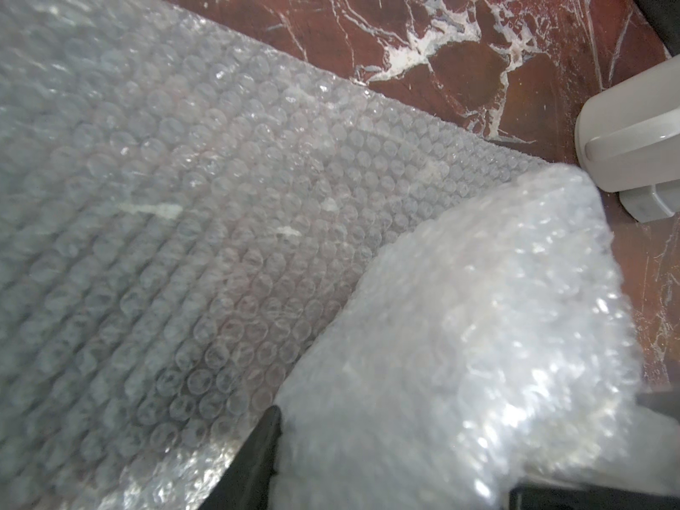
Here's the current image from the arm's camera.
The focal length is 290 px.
The planar move that aligns the end effector with the white mug is 210 millimetres right and 74 millimetres up.
The forward offset of the white mug from the gripper's fingertips along the gripper's pointing direction is 138 millimetres.
